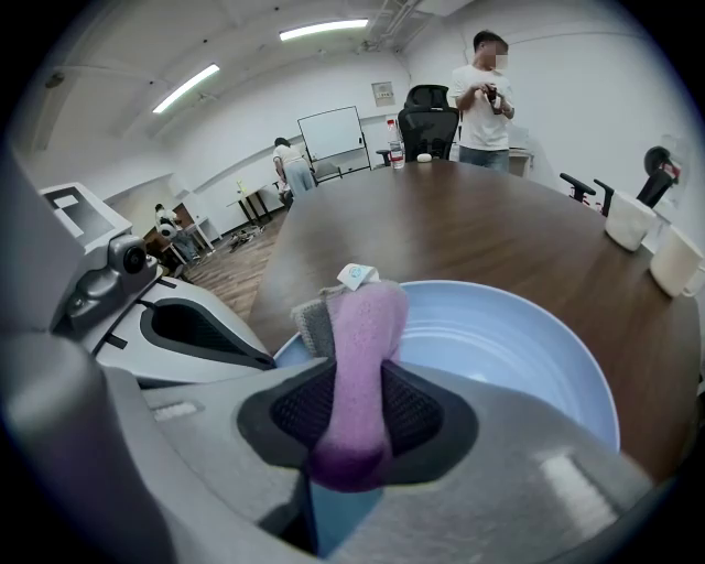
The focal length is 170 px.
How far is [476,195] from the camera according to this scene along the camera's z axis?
321 mm

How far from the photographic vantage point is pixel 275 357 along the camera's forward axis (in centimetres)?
11.6

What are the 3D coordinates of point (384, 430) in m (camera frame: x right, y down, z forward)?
(0.020, 0.096, 0.083)

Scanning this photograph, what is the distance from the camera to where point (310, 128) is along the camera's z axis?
272.8 centimetres

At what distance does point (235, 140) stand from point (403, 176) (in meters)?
4.391

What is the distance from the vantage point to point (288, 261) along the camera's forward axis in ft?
0.957

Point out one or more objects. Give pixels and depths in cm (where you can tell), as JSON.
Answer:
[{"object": "person", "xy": [483, 99]}, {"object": "whiteboard", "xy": [334, 133], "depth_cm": 289.4}, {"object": "small white label", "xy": [356, 273], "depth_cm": 12.1}]

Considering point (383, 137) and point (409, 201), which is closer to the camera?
point (409, 201)

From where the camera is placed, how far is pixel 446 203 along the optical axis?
0.317 m

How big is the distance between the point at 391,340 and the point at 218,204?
499.2cm

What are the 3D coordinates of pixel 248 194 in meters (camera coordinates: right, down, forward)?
(-2.319, -1.840, 3.097)

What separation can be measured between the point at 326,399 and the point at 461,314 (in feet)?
0.395

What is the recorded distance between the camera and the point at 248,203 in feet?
11.208

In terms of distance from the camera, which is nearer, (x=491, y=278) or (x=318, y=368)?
(x=318, y=368)

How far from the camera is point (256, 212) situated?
3.572 meters

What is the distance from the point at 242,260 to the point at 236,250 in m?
0.744

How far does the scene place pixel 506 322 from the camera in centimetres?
10.5

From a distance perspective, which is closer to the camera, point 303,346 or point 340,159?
point 303,346
